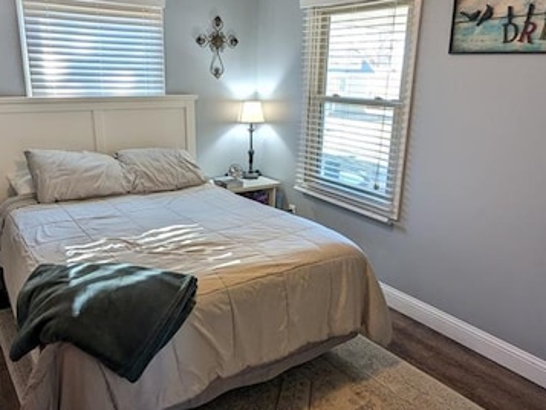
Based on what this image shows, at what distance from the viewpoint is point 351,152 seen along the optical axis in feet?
10.4

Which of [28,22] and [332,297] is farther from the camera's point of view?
[28,22]

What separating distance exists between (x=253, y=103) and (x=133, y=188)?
133 centimetres

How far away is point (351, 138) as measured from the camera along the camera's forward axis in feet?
10.4

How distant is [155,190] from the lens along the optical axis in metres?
3.08

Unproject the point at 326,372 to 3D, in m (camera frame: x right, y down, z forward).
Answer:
(0.27, 0.85, 2.28)

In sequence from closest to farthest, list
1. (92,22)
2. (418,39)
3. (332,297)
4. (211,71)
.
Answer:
(332,297) < (418,39) < (92,22) < (211,71)

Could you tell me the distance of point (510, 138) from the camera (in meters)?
2.26

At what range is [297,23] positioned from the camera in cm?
346

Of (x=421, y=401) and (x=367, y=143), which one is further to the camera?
(x=367, y=143)

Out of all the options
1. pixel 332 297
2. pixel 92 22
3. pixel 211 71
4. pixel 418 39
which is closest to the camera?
pixel 332 297

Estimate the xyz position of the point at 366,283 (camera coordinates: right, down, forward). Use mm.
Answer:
(446, 381, 2180)

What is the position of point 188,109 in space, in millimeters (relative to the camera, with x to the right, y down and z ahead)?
(-688, -774, 3594)

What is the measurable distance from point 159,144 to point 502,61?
240 centimetres

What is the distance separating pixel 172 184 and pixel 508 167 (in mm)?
2081

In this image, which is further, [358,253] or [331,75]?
[331,75]

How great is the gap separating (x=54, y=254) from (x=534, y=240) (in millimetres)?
2260

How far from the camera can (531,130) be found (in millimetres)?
2168

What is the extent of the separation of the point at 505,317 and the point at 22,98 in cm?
318

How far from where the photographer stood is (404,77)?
8.89 ft

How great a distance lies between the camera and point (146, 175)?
3.08 m

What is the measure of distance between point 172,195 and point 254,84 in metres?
1.47

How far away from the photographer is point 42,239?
6.97 feet
